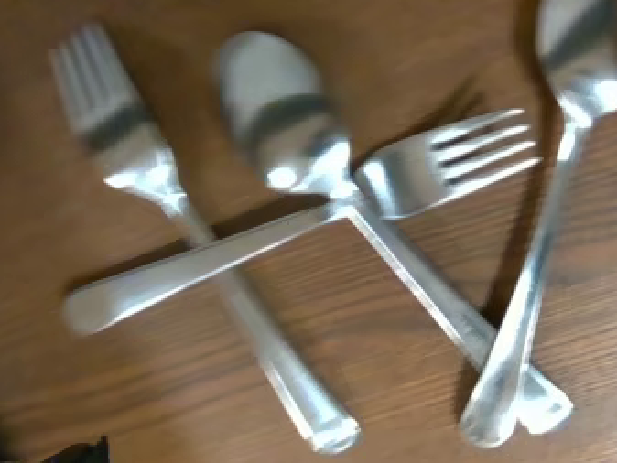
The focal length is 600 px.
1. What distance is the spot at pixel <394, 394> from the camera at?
The distance between the lens and the spot at pixel <394, 394> is 23cm.
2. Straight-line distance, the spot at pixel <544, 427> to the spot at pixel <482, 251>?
Straight-line distance, the spot at pixel <544, 427> to the spot at pixel <482, 251>: 7cm.
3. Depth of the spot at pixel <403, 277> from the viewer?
From the lens, the spot at pixel <403, 277> is about 22cm away.
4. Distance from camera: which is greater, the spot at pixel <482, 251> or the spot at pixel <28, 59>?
Of the spot at pixel <482, 251> and the spot at pixel <28, 59>, the more remote from the camera is the spot at pixel <28, 59>.
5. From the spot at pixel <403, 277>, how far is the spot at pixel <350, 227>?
In the real scene, the spot at pixel <403, 277> and the spot at pixel <350, 227> are separated by 3cm, point to point.
